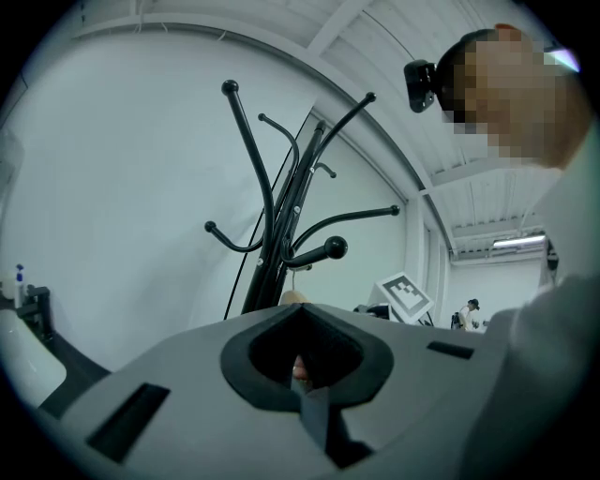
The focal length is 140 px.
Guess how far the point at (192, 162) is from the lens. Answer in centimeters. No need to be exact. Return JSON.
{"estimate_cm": 37}

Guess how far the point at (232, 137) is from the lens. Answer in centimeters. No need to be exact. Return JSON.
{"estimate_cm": 45}

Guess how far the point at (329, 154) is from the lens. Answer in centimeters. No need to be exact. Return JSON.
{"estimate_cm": 93}

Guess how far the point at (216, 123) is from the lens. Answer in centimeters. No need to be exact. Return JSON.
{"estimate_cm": 42}

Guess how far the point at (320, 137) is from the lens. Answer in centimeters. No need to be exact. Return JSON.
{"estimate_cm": 29}

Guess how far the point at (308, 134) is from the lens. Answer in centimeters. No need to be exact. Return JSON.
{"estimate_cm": 86}

